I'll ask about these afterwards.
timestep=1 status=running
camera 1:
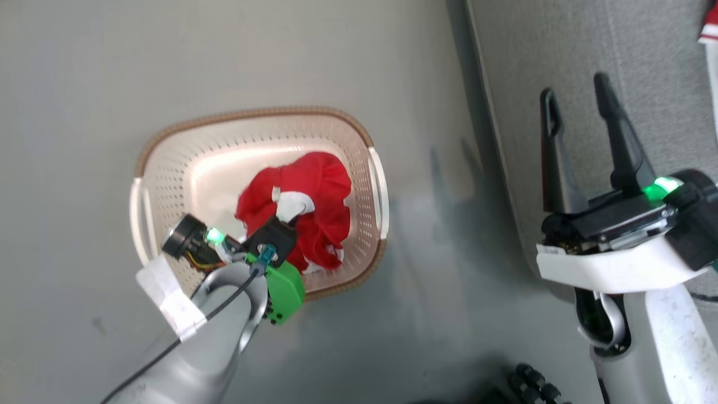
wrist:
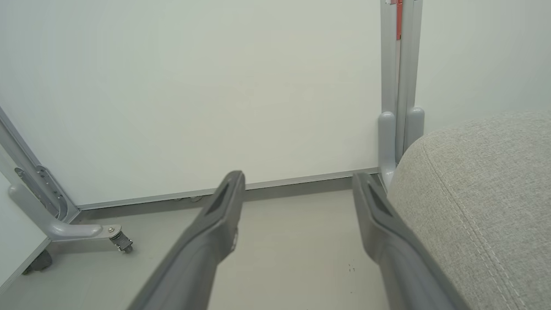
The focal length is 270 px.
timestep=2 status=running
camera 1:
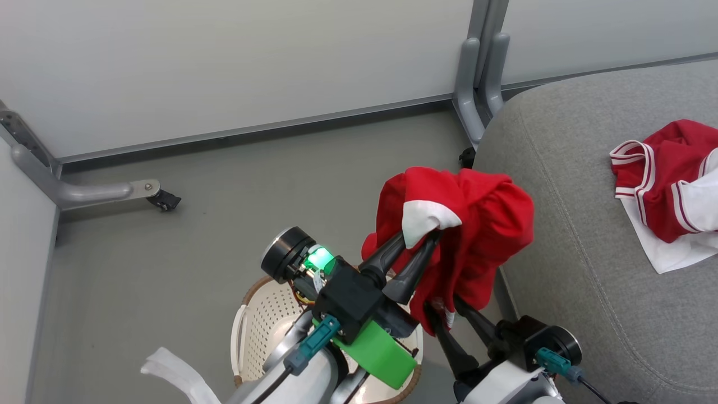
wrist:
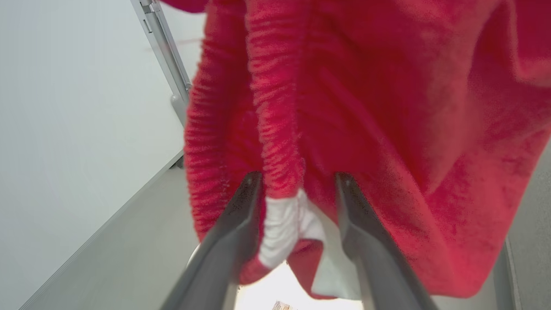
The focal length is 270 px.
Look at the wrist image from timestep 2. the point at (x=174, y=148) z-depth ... 0.869m.
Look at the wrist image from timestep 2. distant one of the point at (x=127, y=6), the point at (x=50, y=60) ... The point at (x=127, y=6).
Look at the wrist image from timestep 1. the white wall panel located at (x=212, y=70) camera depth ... 0.601m.
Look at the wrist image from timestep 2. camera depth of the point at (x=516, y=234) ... 0.373m.
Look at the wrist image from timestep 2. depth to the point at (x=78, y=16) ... 0.588m.
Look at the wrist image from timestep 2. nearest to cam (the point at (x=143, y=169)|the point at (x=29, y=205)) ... The point at (x=29, y=205).
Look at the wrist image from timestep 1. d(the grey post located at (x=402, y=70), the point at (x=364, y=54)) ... 0.092m.
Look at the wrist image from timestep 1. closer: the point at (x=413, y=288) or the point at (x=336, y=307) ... The point at (x=413, y=288).
